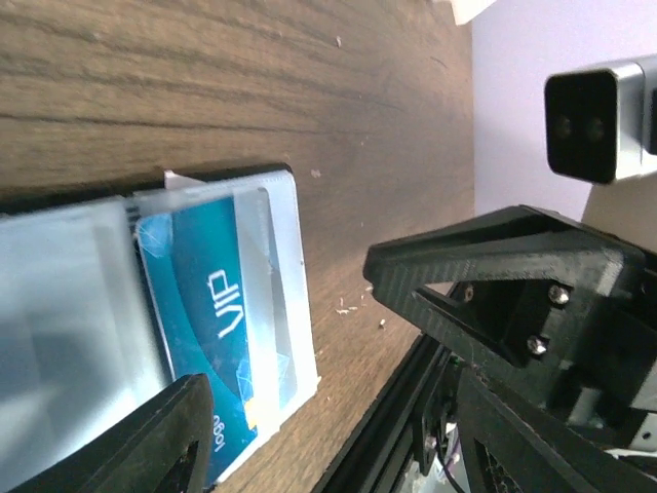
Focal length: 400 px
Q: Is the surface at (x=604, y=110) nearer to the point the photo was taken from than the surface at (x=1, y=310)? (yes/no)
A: no
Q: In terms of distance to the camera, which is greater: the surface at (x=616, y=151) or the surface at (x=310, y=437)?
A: the surface at (x=310, y=437)
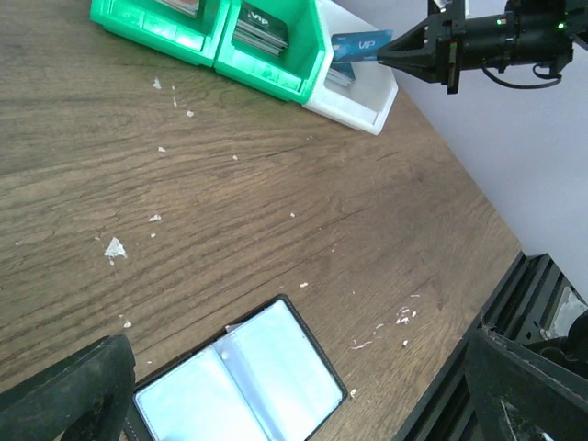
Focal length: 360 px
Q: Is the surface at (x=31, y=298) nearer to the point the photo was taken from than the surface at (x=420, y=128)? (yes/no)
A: yes
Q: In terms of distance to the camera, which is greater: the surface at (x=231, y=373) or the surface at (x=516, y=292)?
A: the surface at (x=516, y=292)
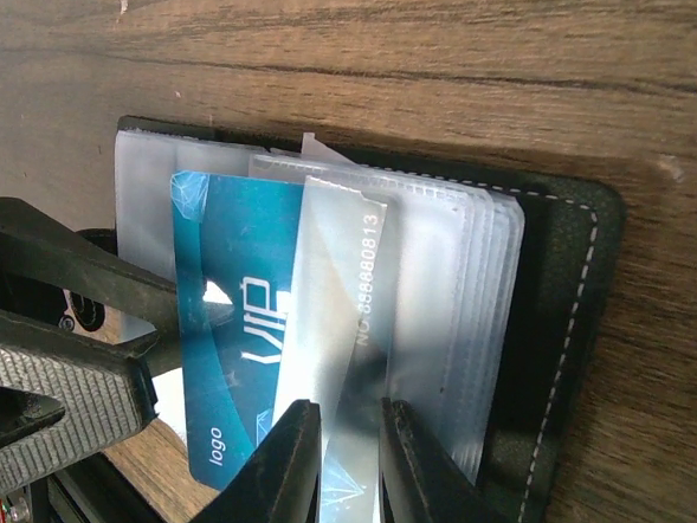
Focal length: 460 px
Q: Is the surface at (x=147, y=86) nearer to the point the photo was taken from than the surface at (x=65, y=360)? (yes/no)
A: no
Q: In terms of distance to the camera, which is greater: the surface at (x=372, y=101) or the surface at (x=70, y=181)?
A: the surface at (x=70, y=181)
